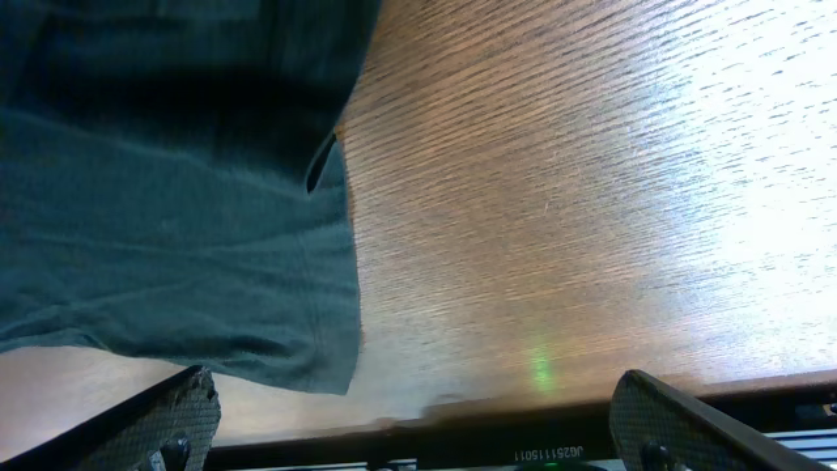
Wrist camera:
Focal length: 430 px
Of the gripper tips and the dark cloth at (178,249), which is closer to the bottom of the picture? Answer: the gripper tips
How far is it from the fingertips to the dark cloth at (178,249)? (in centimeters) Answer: 14.3
